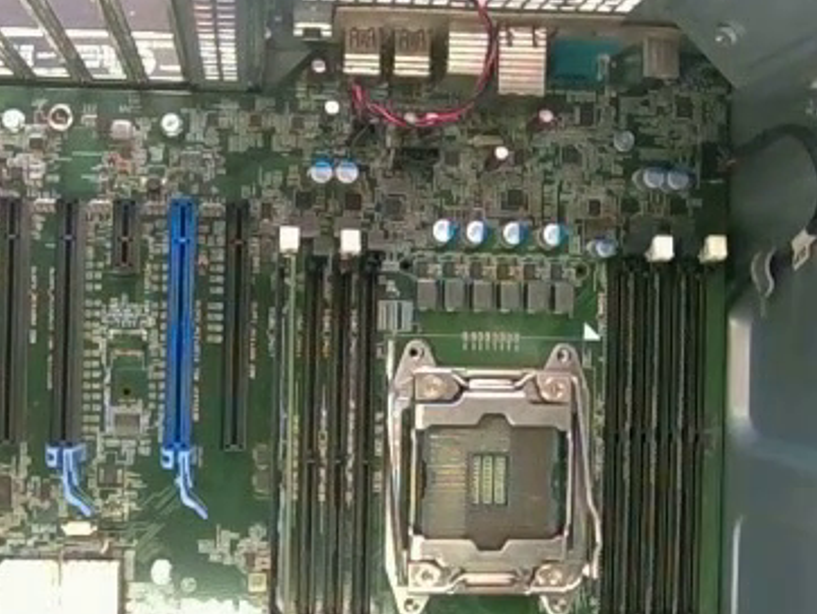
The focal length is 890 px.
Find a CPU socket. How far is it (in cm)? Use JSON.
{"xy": [488, 484], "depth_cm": 33.4}
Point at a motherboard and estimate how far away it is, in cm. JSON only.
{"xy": [242, 371], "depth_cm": 33.2}
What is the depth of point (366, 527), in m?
0.333
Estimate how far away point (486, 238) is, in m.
0.337
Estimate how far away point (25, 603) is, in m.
0.320
